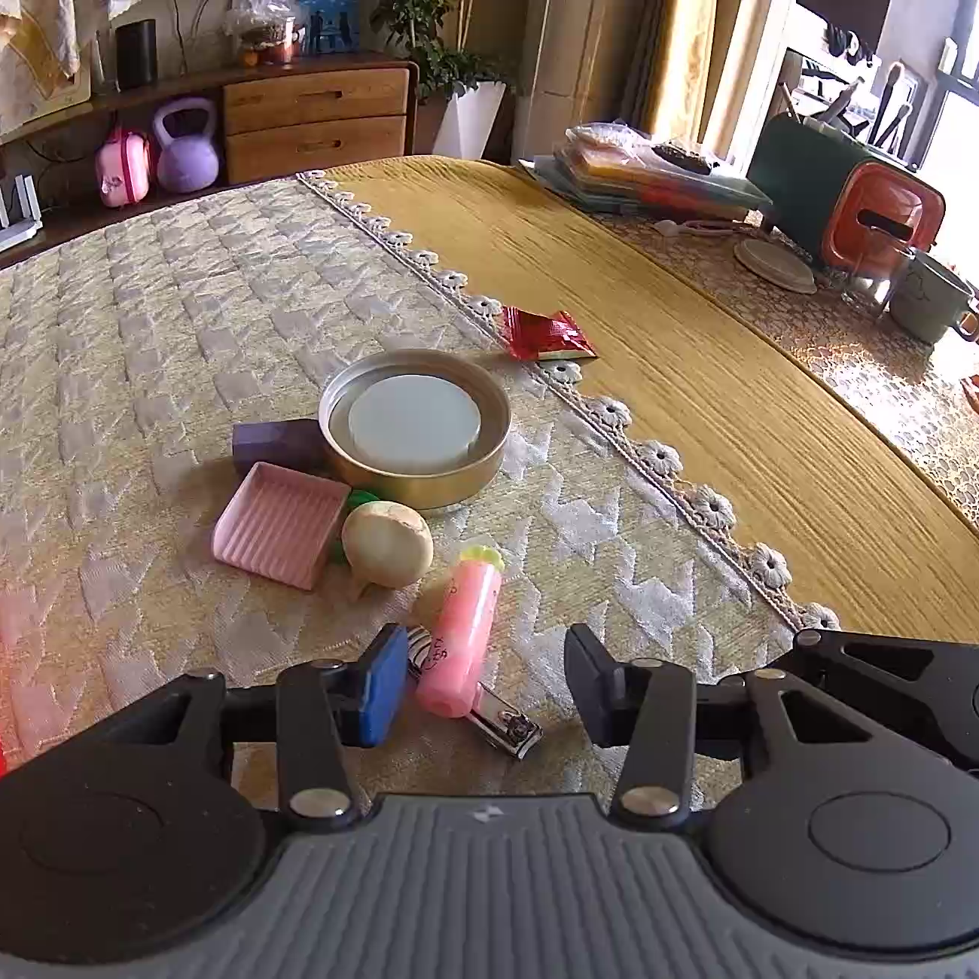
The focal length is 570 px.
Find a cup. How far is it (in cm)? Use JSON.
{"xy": [937, 298], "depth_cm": 38.4}
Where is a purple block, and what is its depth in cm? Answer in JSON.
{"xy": [274, 445], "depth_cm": 20.9}
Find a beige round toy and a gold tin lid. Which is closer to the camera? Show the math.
Beige round toy: at (388, 543), depth: about 18.0 cm
Gold tin lid: at (462, 483), depth: about 20.4 cm
Comparison: 18.0 < 20.4
Closer: beige round toy
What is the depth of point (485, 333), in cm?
30.1
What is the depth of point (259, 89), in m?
1.053
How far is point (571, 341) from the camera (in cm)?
28.2
